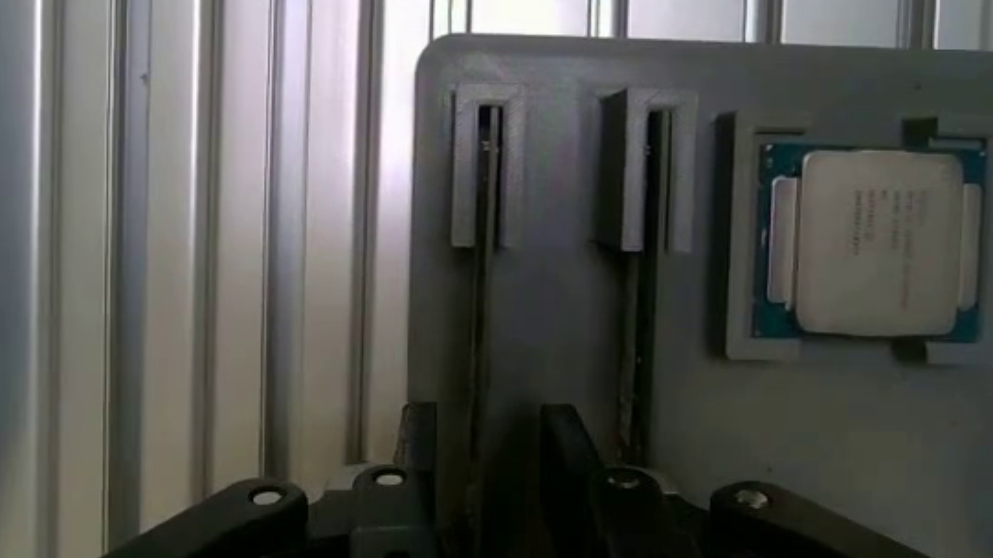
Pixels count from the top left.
The estimated width of the square silver processor is 3.8 centimetres.
The camera is separated from the square silver processor by 16.3 centimetres.
